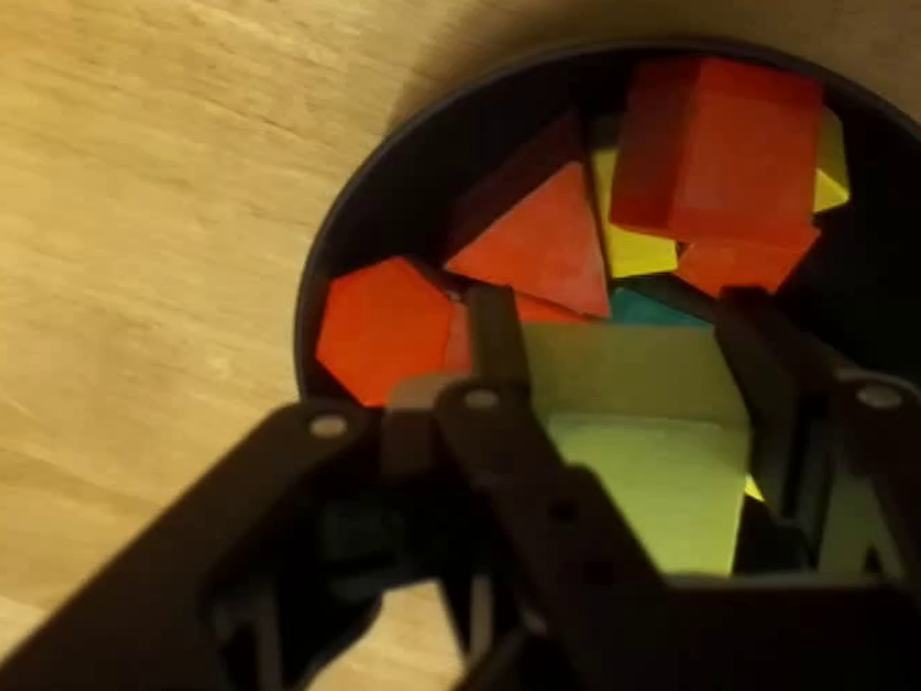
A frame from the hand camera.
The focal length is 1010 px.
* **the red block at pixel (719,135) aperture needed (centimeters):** 4.2
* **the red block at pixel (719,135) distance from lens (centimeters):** 21.1
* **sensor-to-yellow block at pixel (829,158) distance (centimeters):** 22.3
